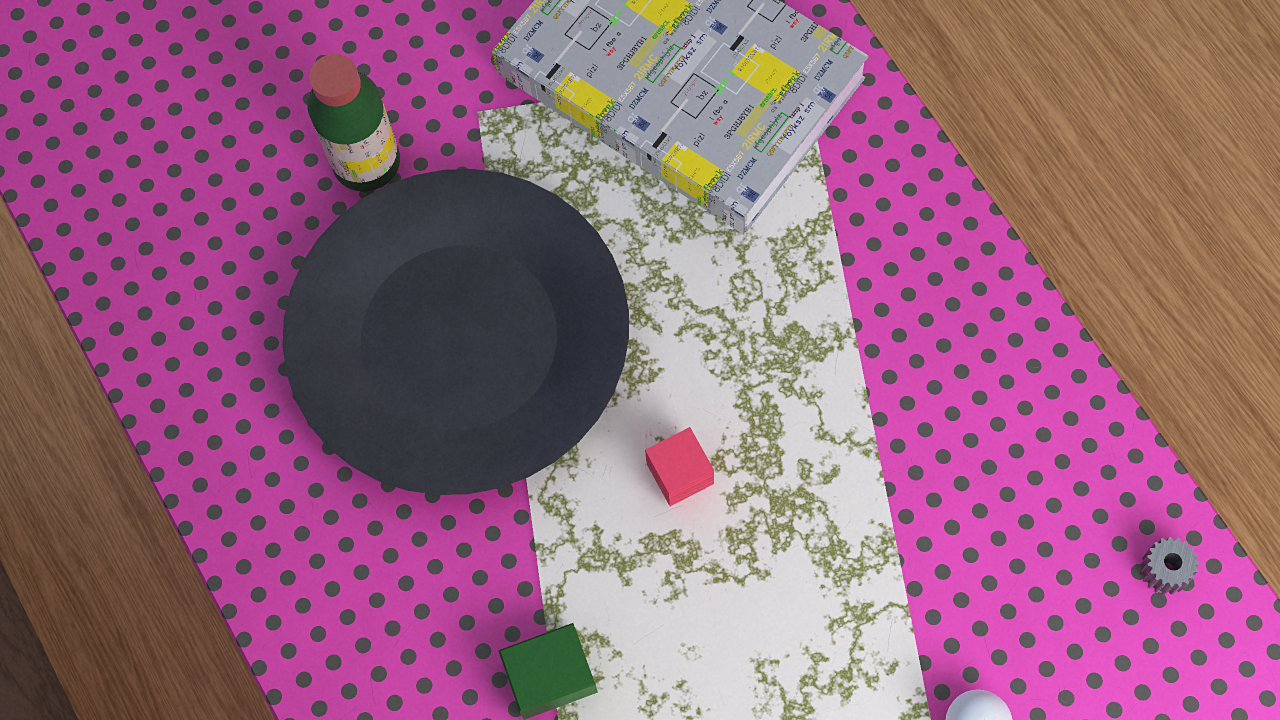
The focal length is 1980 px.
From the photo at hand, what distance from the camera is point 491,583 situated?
125.0cm

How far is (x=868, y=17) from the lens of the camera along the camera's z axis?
2.16 m

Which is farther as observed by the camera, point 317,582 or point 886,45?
point 886,45

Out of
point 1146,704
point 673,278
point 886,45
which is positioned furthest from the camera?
point 886,45

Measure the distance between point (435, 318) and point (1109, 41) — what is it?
43.31 inches

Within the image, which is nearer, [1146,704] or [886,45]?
[1146,704]

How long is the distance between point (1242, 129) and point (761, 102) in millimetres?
963

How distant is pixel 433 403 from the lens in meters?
1.28

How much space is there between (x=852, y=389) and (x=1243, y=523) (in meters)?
0.83

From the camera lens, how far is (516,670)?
119.9 cm

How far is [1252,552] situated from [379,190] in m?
1.04

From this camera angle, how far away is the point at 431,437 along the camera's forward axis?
127.5 centimetres

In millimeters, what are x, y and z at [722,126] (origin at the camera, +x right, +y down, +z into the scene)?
(55, -155, 1314)

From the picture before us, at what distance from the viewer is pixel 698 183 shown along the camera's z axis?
130.0 centimetres

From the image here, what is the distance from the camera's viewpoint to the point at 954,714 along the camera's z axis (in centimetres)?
118.1

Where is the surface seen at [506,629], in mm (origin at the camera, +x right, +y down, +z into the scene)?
(-84, 169, 1240)

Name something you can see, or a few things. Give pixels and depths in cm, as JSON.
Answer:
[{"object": "gear", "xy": [1176, 559], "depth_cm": 122.6}, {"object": "bottle", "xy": [352, 124], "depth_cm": 125.7}]

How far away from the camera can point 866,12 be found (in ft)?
7.09
